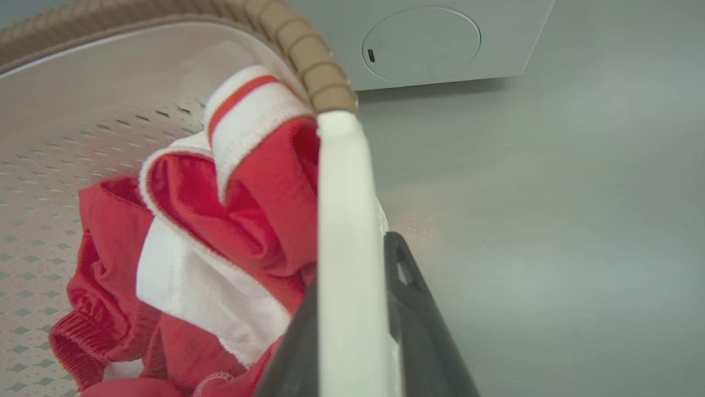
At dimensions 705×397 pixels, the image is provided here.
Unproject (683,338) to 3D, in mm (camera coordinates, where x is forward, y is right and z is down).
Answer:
(180, 208, 87)

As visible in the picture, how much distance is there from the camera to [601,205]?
0.216m

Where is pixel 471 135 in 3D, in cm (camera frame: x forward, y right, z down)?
(26.1, 9.3, -4.9)

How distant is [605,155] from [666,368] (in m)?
0.145

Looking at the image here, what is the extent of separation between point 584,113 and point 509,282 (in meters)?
0.136

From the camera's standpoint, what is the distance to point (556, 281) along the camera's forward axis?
21.0 centimetres

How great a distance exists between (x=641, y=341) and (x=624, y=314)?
0.019m

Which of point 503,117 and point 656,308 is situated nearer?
point 656,308

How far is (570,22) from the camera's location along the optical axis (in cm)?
26.0

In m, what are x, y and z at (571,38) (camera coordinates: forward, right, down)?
(0.256, 0.170, -0.124)

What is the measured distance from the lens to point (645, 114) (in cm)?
22.4

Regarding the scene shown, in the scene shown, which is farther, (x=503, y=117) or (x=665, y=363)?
(x=503, y=117)

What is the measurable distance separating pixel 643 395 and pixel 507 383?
0.083 metres

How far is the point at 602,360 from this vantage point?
18.7cm

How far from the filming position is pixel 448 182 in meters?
0.258

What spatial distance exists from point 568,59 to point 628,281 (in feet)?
0.558

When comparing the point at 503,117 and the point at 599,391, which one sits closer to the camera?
the point at 599,391

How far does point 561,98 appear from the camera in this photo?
0.245m

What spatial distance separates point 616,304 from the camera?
19.5 cm

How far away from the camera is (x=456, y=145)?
0.263 metres

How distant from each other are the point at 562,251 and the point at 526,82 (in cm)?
13.3
